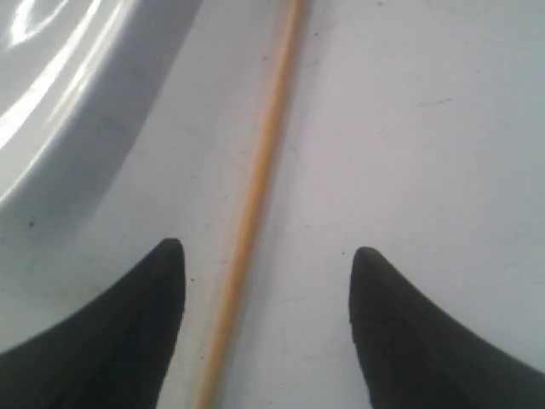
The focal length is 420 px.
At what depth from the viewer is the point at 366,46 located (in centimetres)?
17.3

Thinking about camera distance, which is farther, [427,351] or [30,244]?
[30,244]

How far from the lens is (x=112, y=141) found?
16.4cm

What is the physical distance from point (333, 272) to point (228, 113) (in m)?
0.076

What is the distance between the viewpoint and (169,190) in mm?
165

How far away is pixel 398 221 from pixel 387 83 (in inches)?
2.23

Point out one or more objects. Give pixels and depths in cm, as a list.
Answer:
- single wooden chopstick [260,170]: 16.8 cm

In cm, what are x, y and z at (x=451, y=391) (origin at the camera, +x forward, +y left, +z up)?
(6.6, -2.8, -3.2)

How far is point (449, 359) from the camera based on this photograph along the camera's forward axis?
2.94 inches

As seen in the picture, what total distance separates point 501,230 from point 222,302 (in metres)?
0.117

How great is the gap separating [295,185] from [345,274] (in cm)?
4.1

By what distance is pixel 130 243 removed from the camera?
0.163 meters

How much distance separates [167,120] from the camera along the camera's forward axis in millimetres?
165

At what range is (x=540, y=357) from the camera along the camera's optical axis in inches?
6.82

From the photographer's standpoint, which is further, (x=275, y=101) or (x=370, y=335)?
(x=275, y=101)

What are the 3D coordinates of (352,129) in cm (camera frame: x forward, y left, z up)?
(17.1, -3.3, 2.4)

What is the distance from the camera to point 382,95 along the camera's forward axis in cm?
17.2

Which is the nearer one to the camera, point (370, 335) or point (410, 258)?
point (370, 335)
